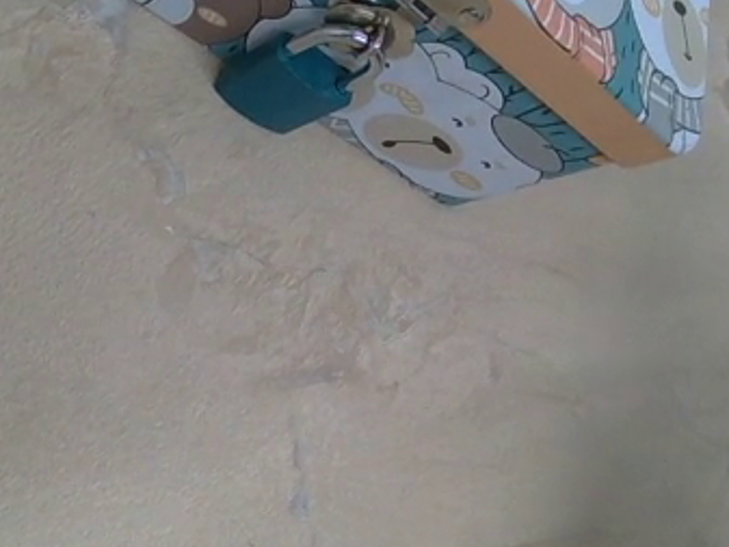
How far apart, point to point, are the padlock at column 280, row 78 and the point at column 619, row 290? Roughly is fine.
around 186 mm
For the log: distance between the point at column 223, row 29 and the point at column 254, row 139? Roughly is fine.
around 30 mm
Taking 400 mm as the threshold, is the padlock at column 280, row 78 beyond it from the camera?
no
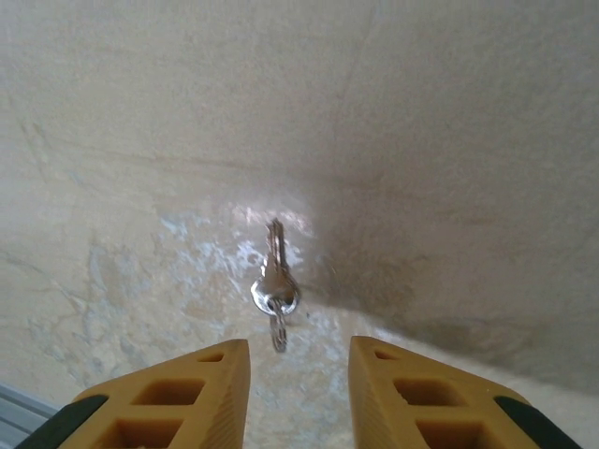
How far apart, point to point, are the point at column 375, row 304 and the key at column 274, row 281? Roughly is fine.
around 30 mm
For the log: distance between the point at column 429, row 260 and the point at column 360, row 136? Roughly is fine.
around 34 mm
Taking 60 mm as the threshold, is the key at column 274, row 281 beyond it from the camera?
yes
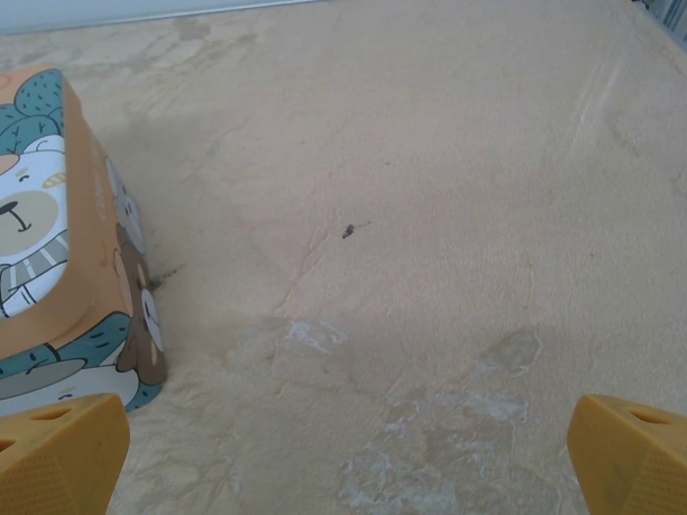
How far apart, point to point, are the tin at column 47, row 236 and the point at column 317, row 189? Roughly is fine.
around 128 mm
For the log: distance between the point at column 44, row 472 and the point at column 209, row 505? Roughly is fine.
around 81 mm
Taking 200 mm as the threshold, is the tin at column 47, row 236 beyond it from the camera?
no
